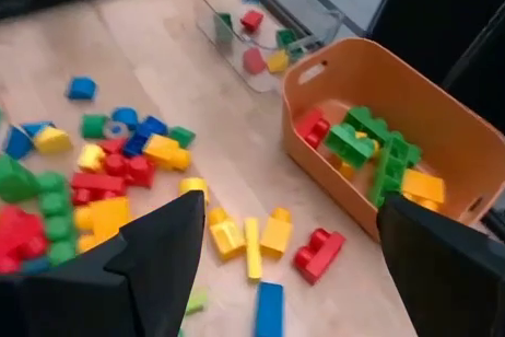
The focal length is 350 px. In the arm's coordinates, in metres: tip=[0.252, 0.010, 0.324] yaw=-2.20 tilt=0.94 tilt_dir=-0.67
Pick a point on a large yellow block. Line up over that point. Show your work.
Large yellow block: pixel (279, 227)
Going straight down, the gripper lands at: (251, 325)
Gap right in the picture: about 0.031 m
Gap up in the picture: about 0.107 m
Picture right, in the arm's axes = (cos(yaw), sin(yaw)) = (cos(-2.20), sin(-2.20)) = (-0.589, -0.808)
Picture up, in the arm's axes = (-sin(yaw), cos(yaw)) = (0.808, -0.589)
Move = gap right * picture right + gap up * picture up = 0.031 * (-0.589, -0.808) + 0.107 * (0.808, -0.589) = (0.068, -0.088) m
New position = tip + move = (0.252, 0.010) + (0.068, -0.088) = (0.320, -0.078) m
Distance to move = sqrt(0.068^2 + (-0.088)^2) = 0.111 m
Lined up already (within 0.02 m)? 0.111 >= 0.02, so no
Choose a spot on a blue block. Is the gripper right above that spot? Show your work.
Blue block: pixel (270, 294)
Going straight down, the gripper lands at: (251, 325)
Gap right in the picture: about 0.020 m
Gap up in the picture: about 0.030 m
Picture right, in the arm's axes = (cos(yaw), sin(yaw)) = (cos(-2.20), sin(-2.20)) = (-0.589, -0.808)
Picture up, in the arm's axes = (-sin(yaw), cos(yaw)) = (0.808, -0.589)
Move = gap right * picture right + gap up * picture up = 0.020 * (-0.589, -0.808) + 0.030 * (0.808, -0.589) = (0.012, -0.034) m
New position = tip + move = (0.252, 0.010) + (0.012, -0.034) = (0.264, -0.024) m
Distance to move = sqrt(0.012^2 + (-0.034)^2) = 0.036 m
Lined up (within 0.02 m)? 0.036 >= 0.02, so no
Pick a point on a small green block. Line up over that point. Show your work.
Small green block: pixel (183, 135)
Going straight down, the gripper lands at: (251, 325)
Gap right in the picture: about -0.103 m
Gap up in the picture: about 0.239 m
Picture right, in the arm's axes = (cos(yaw), sin(yaw)) = (cos(-2.20), sin(-2.20)) = (-0.589, -0.808)
Picture up, in the arm's axes = (-sin(yaw), cos(yaw)) = (0.808, -0.589)
Move = gap right * picture right + gap up * picture up = -0.103 * (-0.589, -0.808) + 0.239 * (0.808, -0.589) = (0.254, -0.058) m
New position = tip + move = (0.252, 0.010) + (0.254, -0.058) = (0.506, -0.048) m
Distance to move = sqrt(0.254^2 + (-0.058)^2) = 0.261 m
Lined up already (within 0.02 m)? 0.261 >= 0.02, so no
